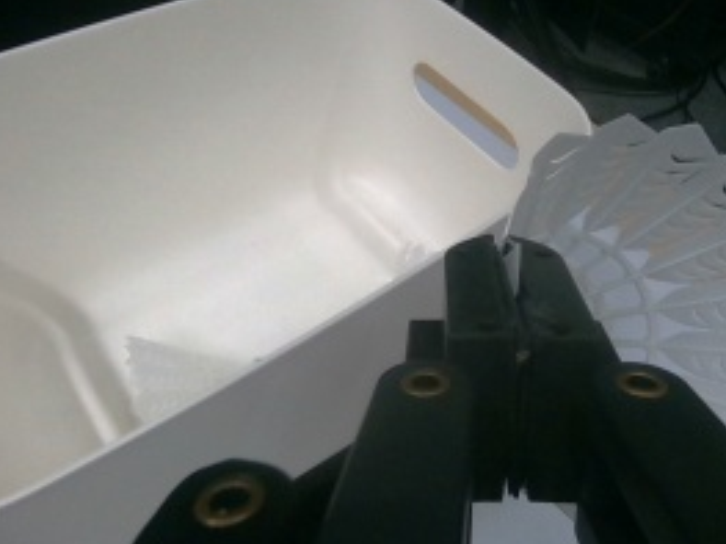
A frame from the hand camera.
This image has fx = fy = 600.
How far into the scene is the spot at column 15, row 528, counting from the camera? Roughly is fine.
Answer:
Approx. 16 centimeters
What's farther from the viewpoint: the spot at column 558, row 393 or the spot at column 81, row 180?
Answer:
The spot at column 81, row 180
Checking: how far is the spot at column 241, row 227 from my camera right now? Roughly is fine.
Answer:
Approx. 39 centimeters
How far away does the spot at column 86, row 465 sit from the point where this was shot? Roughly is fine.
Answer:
Approx. 16 centimeters
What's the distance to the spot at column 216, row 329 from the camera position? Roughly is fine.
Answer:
Approx. 35 centimeters
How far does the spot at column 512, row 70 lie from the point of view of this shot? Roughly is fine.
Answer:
Approx. 26 centimeters
